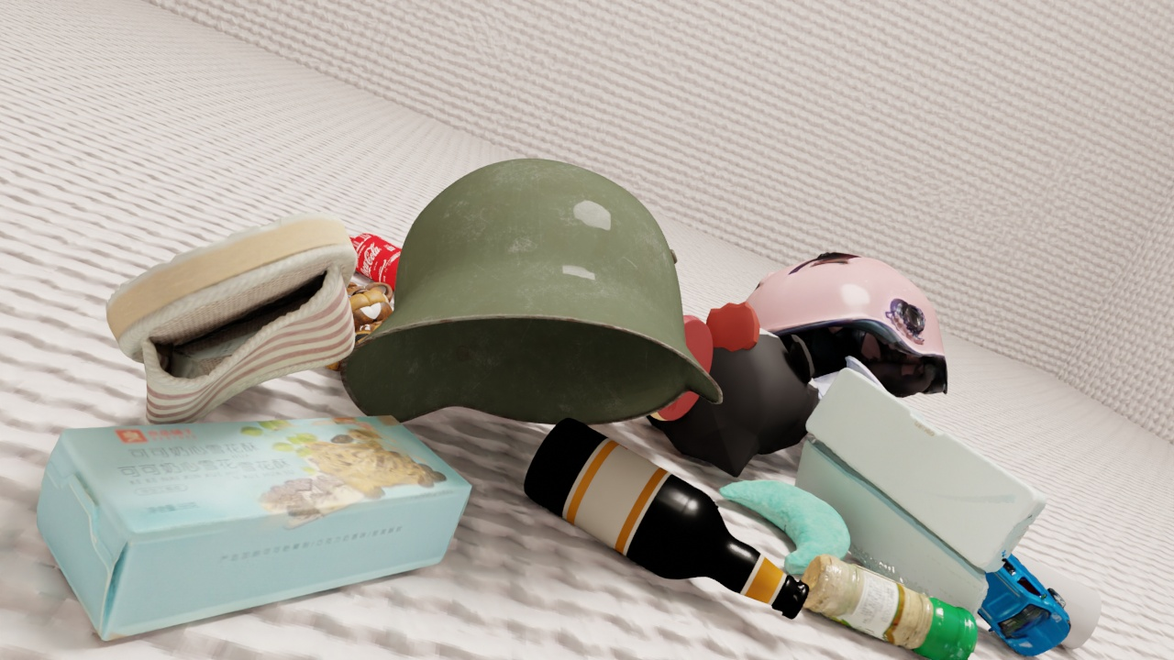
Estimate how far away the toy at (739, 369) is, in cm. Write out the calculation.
Endpoints: (747, 303), (691, 457)
Actual size ≈ 15.1 cm
Size in the image = √((747 - 691)² + (457 - 303)²) = 164 px
Focal length ≈ 840 px
Distance from the camera = focal length · actual size / size in the image = 840 · 15.1 / 164 = 77.3 cm
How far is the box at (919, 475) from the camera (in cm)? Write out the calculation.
Endpoints: (808, 419), (1010, 555)
Actual size ≈ 18.6 cm
Size in the image = √((1010 - 808)² + (555 - 419)²) = 244 px
Distance from the camera = focal length · actual size / size in the image = 840 · 18.6 / 244 = 64.0 cm
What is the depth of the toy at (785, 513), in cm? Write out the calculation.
Endpoints: (728, 484), (803, 573)
Actual size ≈ 9.1 cm
Size in the image = √((803 - 728)² + (573 - 484)²) = 116 px
Distance from the camera = focal length · actual size / size in the image = 840 · 9.1 / 116 = 65.9 cm
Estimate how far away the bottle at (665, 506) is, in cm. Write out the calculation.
Endpoints: (537, 450), (803, 605)
Actual size ≈ 19.1 cm
Size in the image = √((803 - 537)² + (605 - 450)²) = 308 px
Distance from the camera = focal length · actual size / size in the image = 840 · 19.1 / 308 = 52.1 cm
